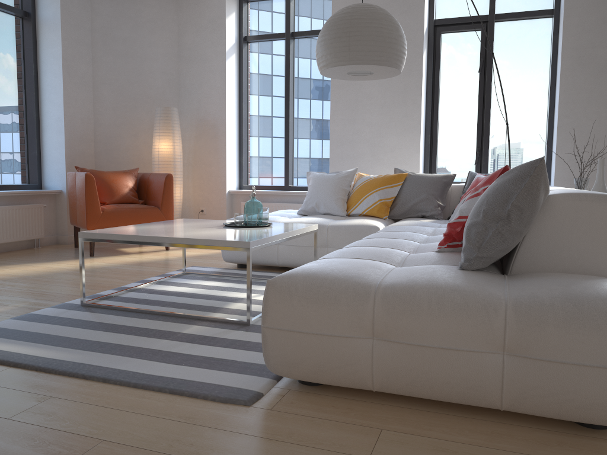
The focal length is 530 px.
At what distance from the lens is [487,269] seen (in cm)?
212

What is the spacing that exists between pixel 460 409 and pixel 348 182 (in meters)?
3.14

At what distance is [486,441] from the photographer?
61.2 inches

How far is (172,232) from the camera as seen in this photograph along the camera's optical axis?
304cm

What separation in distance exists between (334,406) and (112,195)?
13.6ft

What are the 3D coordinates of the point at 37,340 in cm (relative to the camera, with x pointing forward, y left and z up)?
(240, 122, -52)

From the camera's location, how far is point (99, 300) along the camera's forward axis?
3178 mm

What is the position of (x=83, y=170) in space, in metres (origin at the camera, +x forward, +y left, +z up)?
(5.34, 2.23, 0.58)

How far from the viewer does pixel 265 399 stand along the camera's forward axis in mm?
1832

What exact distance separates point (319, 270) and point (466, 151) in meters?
4.41

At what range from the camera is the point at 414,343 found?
1712mm

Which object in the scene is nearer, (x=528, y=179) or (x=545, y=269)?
(x=528, y=179)

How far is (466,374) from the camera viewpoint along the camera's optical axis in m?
1.67

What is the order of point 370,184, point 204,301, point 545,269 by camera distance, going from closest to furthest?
point 545,269
point 204,301
point 370,184

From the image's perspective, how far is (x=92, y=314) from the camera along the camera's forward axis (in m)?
2.87

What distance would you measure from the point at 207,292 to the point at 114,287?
71 centimetres

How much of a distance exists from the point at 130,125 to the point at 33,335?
4.23 m

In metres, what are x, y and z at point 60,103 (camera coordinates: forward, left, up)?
(5.67, 2.62, 1.34)

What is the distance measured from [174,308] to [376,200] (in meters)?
2.11

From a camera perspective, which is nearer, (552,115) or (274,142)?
(552,115)

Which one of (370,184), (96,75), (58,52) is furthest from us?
(96,75)

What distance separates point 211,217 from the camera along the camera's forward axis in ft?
21.2

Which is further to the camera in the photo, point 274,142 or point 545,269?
point 274,142
